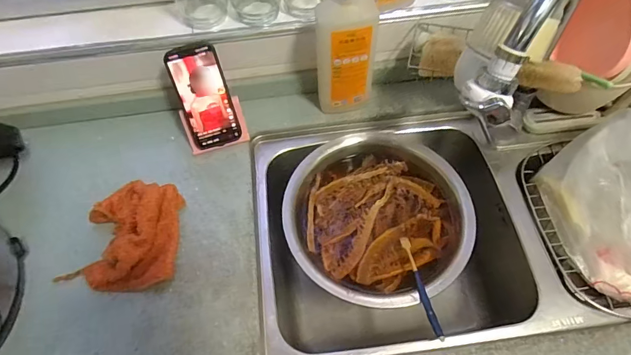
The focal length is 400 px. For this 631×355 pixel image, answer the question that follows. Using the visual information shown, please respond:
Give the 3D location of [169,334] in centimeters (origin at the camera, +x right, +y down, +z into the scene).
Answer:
(-19.2, 20.7, 53.1)

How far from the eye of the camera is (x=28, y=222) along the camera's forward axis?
2.046 feet

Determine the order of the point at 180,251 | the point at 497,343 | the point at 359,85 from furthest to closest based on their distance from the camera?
the point at 359,85, the point at 180,251, the point at 497,343

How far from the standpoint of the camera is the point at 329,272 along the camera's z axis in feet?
2.108

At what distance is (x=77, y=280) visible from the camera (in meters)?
0.580

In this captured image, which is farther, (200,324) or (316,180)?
(316,180)

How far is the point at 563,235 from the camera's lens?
2.074ft

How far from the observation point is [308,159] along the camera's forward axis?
2.269 ft

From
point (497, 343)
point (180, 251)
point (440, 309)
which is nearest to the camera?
point (497, 343)

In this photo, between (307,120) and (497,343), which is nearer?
(497,343)

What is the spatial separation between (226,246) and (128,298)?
0.483 ft

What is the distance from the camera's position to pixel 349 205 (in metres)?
0.690

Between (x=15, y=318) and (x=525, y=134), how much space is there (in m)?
0.824

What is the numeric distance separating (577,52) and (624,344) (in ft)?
1.414

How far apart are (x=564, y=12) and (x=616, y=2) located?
128 mm

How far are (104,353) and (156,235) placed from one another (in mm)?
163

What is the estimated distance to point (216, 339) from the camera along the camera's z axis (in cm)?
52.6

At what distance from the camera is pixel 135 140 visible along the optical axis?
71.0 cm

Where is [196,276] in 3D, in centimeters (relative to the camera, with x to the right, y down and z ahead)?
(-16.8, 13.9, 57.0)

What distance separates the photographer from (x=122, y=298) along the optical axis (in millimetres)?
560

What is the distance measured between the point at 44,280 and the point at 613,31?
889 mm

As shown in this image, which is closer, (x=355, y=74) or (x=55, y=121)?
(x=355, y=74)

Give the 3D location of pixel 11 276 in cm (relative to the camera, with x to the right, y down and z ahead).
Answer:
(-39.1, 12.8, 52.0)
